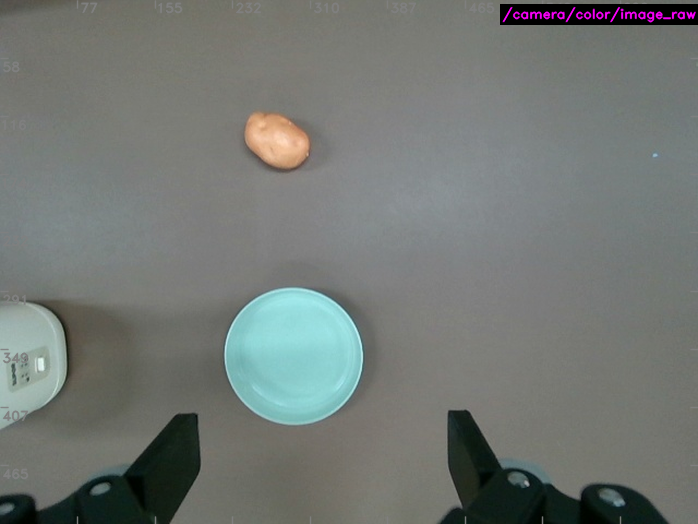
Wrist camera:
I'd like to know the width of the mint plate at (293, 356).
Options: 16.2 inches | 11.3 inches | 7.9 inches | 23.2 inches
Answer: 7.9 inches
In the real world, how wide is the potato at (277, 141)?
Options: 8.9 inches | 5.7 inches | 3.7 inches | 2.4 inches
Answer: 3.7 inches
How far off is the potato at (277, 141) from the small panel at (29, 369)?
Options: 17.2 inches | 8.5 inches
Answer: 17.2 inches
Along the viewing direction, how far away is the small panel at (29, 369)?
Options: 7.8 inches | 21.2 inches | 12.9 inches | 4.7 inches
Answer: 21.2 inches
